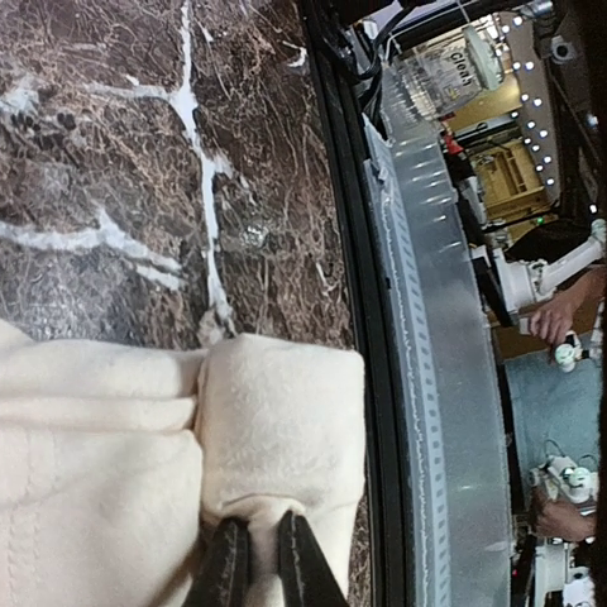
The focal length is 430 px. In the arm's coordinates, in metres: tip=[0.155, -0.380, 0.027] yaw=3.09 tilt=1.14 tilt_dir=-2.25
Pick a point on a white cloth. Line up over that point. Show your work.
White cloth: at (280, 411)
Spot straight below the gripper: (205, 529)
Gap right in the image ~ -0.006 m, after correcting for the viewing angle (in raw pixels, the point is right of the landing spot)
Gap up in the image ~ 0.029 m
Image right, in the arm's axes = (cos(yaw), sin(yaw)) = (cos(3.09), sin(3.09)) = (-0.999, 0.052)
Image up, in the arm's axes = (-sin(yaw), cos(yaw)) = (-0.052, -0.999)
Move = gap right * image right + gap up * image up = -0.006 * (-0.999, 0.052) + 0.029 * (-0.052, -0.999) = (0.004, -0.029) m
New position = tip + move = (0.155, -0.380) + (0.004, -0.029) = (0.159, -0.409) m
Length of the move = sqrt(0.004**2 + (-0.029)**2) = 0.029 m
Lined up before moving (within 0.02 m)? 0.029 >= 0.02, so no
